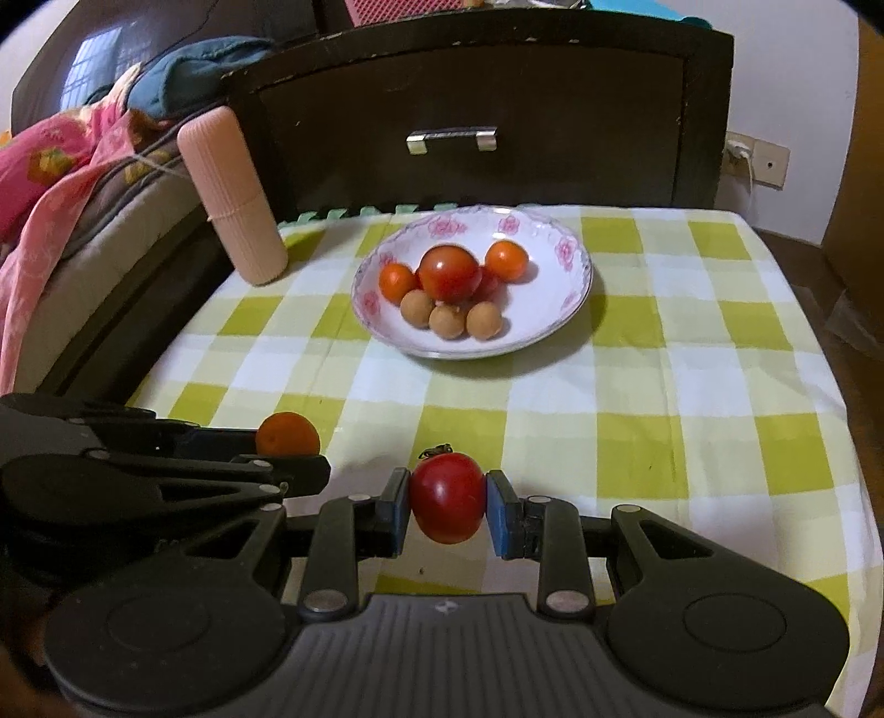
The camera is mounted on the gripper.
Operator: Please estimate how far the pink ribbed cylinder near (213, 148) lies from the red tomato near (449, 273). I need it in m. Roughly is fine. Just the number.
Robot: 0.23
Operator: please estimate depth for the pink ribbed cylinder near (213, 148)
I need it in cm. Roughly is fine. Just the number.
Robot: 27
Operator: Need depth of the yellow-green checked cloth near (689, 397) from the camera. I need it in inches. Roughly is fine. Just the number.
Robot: 9
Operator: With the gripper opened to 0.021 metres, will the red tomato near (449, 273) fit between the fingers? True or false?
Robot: False.
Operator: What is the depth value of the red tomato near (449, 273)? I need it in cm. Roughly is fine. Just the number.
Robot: 26
